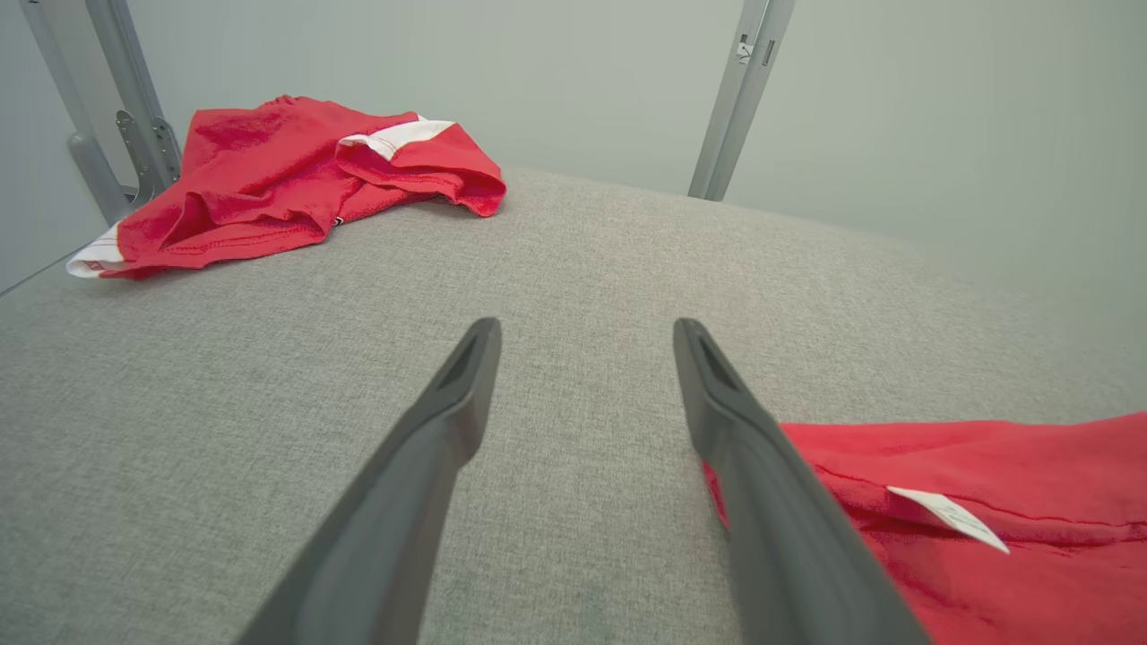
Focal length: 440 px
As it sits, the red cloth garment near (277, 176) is 3.6 centimeters tall.
